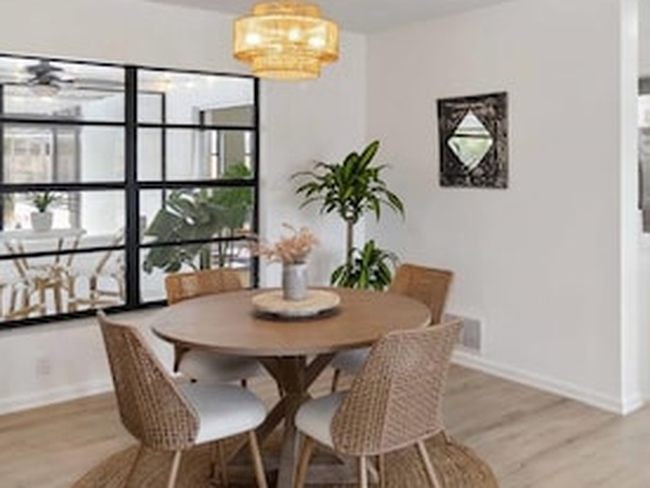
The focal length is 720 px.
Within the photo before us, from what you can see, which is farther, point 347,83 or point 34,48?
point 347,83

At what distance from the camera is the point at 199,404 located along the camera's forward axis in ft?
9.56

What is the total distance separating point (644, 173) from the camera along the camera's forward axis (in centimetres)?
829

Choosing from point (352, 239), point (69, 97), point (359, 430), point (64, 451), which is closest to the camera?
point (359, 430)

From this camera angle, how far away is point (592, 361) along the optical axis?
425 cm

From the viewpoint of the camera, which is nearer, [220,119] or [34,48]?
[34,48]

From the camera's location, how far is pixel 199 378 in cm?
346

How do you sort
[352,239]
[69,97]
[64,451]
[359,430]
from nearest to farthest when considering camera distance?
[359,430] < [64,451] < [69,97] < [352,239]

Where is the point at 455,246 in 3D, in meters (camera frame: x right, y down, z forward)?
(0.96, 0.01, 5.16)

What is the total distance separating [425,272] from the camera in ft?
12.9

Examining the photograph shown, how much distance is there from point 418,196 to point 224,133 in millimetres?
1523

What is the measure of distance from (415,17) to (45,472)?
369cm

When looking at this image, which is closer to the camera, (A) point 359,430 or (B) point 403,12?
(A) point 359,430

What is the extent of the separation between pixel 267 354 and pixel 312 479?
86cm

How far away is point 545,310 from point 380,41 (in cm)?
256

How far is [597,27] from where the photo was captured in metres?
4.05

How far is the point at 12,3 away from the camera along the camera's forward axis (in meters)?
4.26

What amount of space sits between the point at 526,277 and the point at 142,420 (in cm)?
278

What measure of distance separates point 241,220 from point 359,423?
9.45ft

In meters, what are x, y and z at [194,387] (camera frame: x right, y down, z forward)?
(-0.53, 0.58, 3.08)

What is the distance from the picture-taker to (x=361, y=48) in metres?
5.81

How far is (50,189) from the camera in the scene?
454cm

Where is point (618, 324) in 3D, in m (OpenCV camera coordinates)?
(1.71, 0.46, 4.07)
